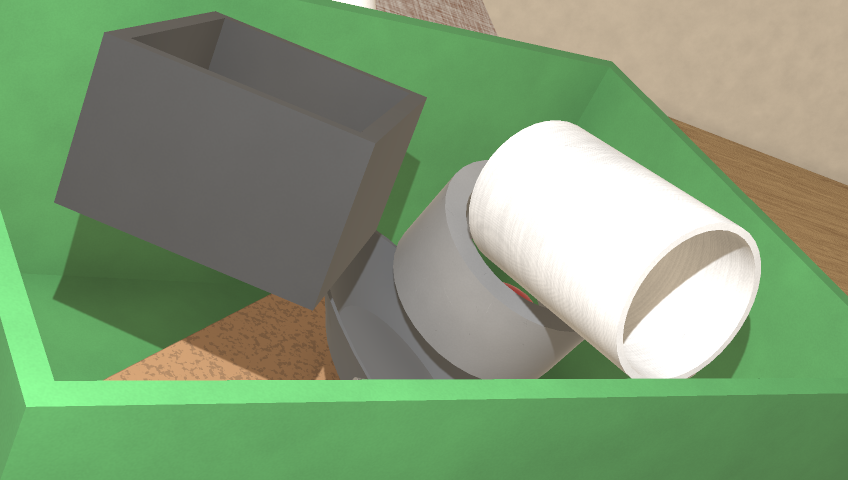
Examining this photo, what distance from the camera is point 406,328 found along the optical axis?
1.873ft

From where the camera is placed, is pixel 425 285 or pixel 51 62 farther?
pixel 425 285

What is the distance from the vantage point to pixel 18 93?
50.3 centimetres

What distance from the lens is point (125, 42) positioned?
0.40 metres

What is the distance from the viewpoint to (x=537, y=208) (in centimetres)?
48.0

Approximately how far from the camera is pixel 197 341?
1.758ft

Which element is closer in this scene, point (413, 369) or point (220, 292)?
point (413, 369)

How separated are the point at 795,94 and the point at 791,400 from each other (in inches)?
129.29

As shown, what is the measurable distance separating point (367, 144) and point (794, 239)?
2.94m

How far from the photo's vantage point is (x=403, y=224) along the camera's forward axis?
0.66 metres

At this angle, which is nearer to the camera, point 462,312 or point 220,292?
point 462,312

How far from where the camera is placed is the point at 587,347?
2.133 feet

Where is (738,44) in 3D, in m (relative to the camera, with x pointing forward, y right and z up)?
(3.418, 0.909, 0.565)

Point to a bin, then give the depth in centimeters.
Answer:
[238, 151], 40.1 centimeters

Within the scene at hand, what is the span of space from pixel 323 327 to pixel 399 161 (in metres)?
0.12

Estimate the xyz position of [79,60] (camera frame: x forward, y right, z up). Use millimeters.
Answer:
(506, -147, 77)

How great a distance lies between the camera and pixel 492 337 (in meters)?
0.53

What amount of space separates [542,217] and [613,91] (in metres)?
0.19
